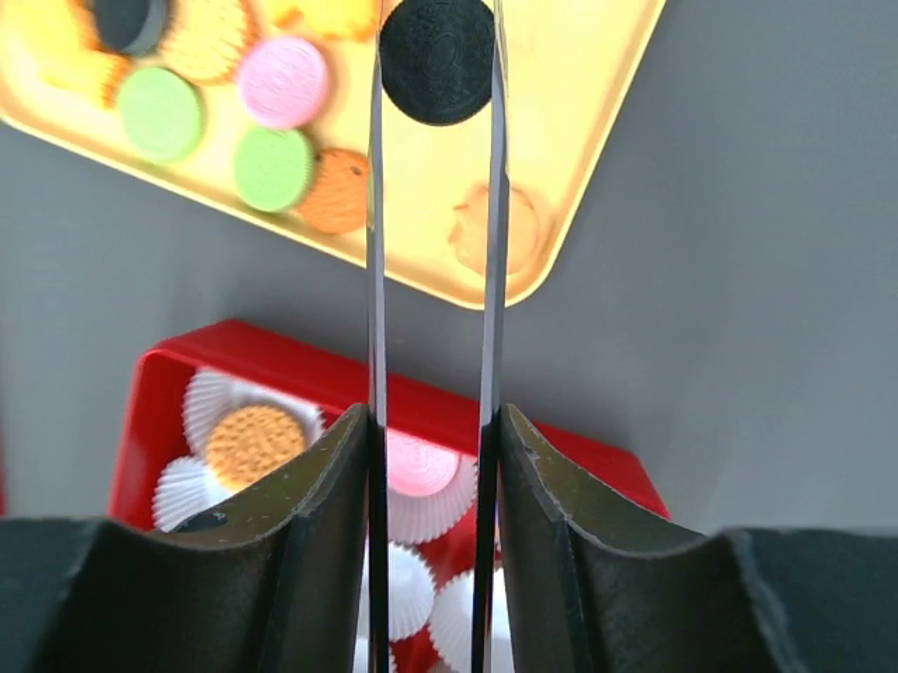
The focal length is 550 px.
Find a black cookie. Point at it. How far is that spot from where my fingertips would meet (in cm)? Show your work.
Where the fingertips would meet: pixel (435, 415), depth: about 14.9 cm
Black cookie: pixel (437, 70), depth: about 12.5 cm
Ahead = object depth - fingertip depth = 12.5 - 14.9 = -2.4 cm
Right of the fingertips: about 0.1 cm
Down from the fingertips: about -8.2 cm
Distance = sqrt(ahead^2 + right^2 + down^2) = sqrt((-2.4)^2 + 0.1^2 + (-8.2)^2) = 8.5 cm
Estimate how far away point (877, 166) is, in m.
0.250
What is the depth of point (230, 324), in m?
0.290
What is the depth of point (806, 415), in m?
0.276
